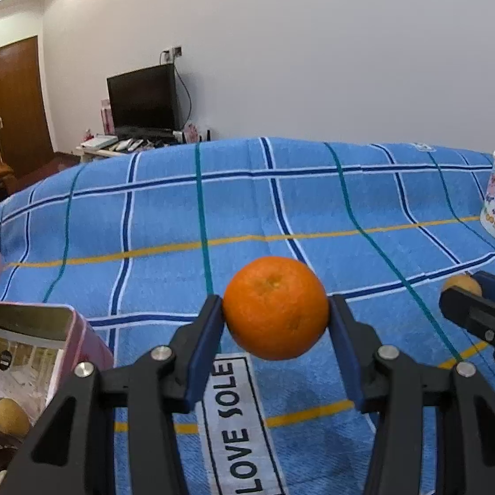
> How much jaw opening does the orange located at (276, 313) require?
A) 192 mm
B) 92 mm
C) 44 mm
D) 21 mm
C
> From where this photo was taken, how far away is the orange located at (276, 313)?
A) 64 mm
B) 100 mm
B
